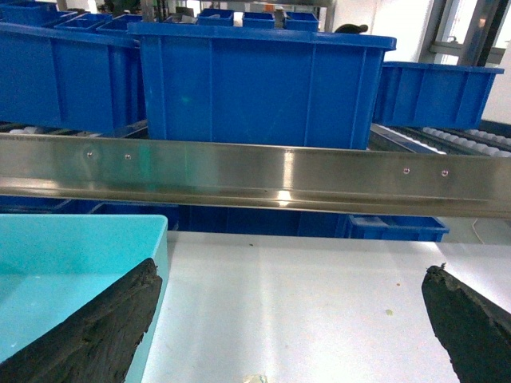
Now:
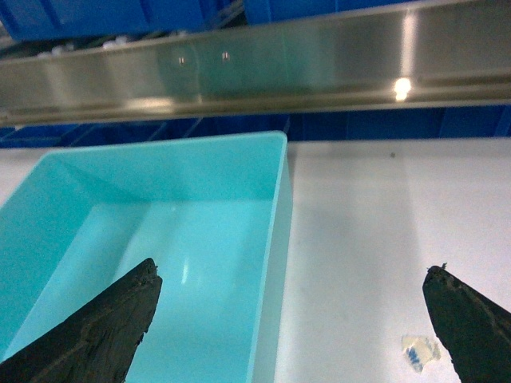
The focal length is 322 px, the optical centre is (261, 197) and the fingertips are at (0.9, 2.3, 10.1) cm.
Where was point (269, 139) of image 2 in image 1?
[154, 220]
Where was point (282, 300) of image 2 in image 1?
[147, 355]
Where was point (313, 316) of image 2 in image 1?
[173, 368]
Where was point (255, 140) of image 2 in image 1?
[142, 219]
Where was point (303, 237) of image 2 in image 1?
[173, 304]
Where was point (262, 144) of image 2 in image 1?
[147, 223]
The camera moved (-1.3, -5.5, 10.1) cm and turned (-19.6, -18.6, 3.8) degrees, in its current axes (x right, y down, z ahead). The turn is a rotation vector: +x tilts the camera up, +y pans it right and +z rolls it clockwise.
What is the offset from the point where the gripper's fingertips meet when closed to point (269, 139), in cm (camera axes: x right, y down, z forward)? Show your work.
In image 1: (154, 220)
Lens distortion: small
With the camera's turn undone = (154, 220) rotated by (19.6, 18.6, -3.8) degrees = (260, 112)
Parallax in y = 112 − 139 = -27 px
Pixels from centre = 112 − 197 = -85 px
Depth = (focal length × move down − pixels from centre × move ahead) ÷ parallax = (322 × (-5.5) − (-85) × 10.1) ÷ (-27) = (-1771 − (-858.5)) ÷ (-27) = -912.5 ÷ (-27) = 33.8 cm
Right of the camera = (x − centre x) × depth ÷ focal length = (269 − 261) × 33.8 ÷ 322 = 0.8 cm
Down from the camera = (y − centre y) × depth ÷ focal length = (139 − 197) × 33.8 ÷ 322 = -6.1 cm
From the fingertips = (right, down, depth) − fingertips = (0.8, -6.1, 33.8) − (0.9, 2.3, 10.1) = (-0.1, -8.4, 23.7) cm
If I closed now, would that point be between the fingertips? no
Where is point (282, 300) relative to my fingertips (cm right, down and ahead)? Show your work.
In image 1: (147, 355)
Lens distortion: small
With the camera's turn undone = (147, 355) rotated by (19.6, 18.6, -3.8) degrees = (268, 232)
Parallax in y = 232 − 300 = -68 px
Pixels from centre = 232 − 197 = 35 px
Depth = (focal length × move down − pixels from centre × move ahead) ÷ parallax = (322 × (-5.5) − 35 × 10.1) ÷ (-68) = (-1771 − 353.5) ÷ (-68) = -2124.5 ÷ (-68) = 31.2 cm
Right of the camera = (x − centre x) × depth ÷ focal length = (282 − 261) × 31.2 ÷ 322 = 2.0 cm
Down from the camera = (y − centre y) × depth ÷ focal length = (300 − 197) × 31.2 ÷ 322 = 10.0 cm
From the fingertips = (right, down, depth) − fingertips = (2.0, 10.0, 31.2) − (0.9, 2.3, 10.1) = (1.1, 7.7, 21.1) cm
If I closed now, would that point be between the fingertips? no
